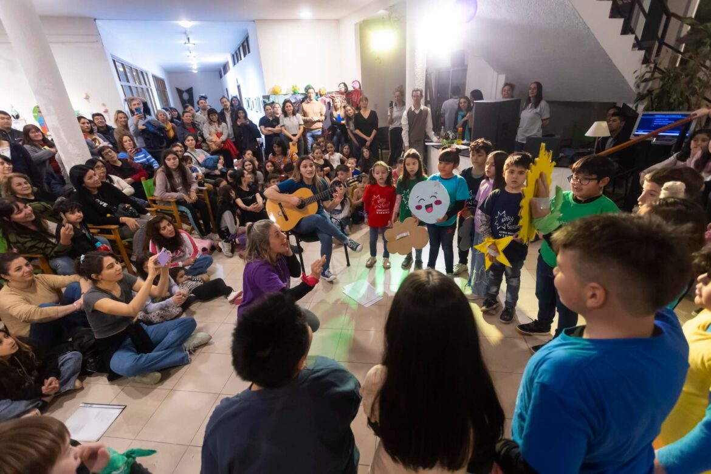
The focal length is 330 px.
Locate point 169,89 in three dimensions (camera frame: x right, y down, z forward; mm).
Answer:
(-11291, -8963, 19797)

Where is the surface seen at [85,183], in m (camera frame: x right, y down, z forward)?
(-3.08, -0.61, 3.72)

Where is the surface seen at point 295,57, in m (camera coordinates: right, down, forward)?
(-1.62, -4.82, 8.73)

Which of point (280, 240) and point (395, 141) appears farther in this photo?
point (395, 141)

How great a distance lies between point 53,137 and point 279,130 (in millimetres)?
3508

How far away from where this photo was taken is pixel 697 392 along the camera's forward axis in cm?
105

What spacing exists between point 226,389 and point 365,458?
1.12 meters

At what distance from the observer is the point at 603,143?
202 inches

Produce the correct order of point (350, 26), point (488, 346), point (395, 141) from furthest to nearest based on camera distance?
point (350, 26) → point (395, 141) → point (488, 346)

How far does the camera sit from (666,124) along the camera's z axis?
4328mm

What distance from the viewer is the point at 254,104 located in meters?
11.5

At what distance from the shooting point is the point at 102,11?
22.1ft

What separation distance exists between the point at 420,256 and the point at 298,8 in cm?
682

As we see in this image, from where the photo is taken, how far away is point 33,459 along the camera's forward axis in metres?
0.81

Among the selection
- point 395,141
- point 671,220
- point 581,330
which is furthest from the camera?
point 395,141

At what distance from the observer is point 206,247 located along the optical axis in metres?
4.34

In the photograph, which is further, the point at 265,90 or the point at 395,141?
the point at 265,90

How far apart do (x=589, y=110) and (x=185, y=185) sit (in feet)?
24.1

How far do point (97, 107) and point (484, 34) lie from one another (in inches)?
339

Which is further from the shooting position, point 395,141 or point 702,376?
point 395,141

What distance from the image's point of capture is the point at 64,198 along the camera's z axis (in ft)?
11.8

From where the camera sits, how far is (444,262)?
143 inches

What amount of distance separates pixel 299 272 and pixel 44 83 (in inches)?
166
